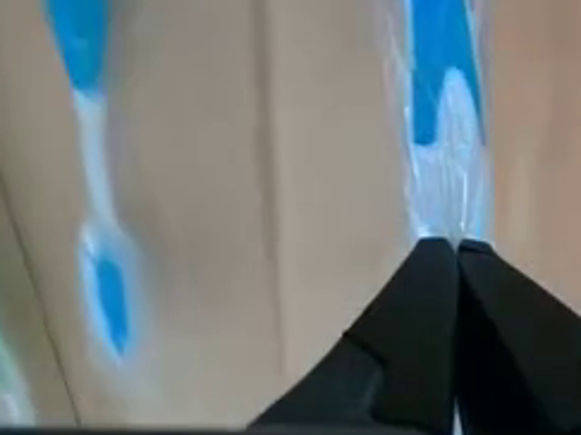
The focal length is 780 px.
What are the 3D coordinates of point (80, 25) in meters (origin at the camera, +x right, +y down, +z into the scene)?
(-0.046, -0.043, 0.176)

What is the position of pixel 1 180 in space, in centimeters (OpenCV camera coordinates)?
(-6.9, -0.9, 19.6)

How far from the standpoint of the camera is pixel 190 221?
19.4 centimetres

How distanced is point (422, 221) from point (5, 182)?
100 mm

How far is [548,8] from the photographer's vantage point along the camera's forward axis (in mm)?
161

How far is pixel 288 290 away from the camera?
199mm

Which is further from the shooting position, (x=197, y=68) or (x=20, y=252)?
(x=20, y=252)

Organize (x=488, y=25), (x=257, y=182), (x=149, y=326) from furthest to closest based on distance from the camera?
(x=149, y=326) > (x=257, y=182) > (x=488, y=25)

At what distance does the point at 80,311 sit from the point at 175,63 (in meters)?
0.07

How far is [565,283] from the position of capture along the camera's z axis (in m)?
0.19

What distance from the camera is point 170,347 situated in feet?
0.69

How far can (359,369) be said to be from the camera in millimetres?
69

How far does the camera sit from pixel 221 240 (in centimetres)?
19.5

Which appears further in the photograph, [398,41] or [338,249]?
[338,249]

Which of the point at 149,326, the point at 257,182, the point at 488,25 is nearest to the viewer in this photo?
the point at 488,25

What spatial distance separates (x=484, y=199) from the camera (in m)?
0.18

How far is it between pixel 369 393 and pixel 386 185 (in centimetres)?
12.2

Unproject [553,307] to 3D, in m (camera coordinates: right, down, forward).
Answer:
(0.028, 0.010, 0.082)

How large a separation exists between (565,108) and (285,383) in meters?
0.10

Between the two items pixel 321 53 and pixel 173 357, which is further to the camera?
pixel 173 357

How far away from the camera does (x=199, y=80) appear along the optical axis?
17.9 centimetres
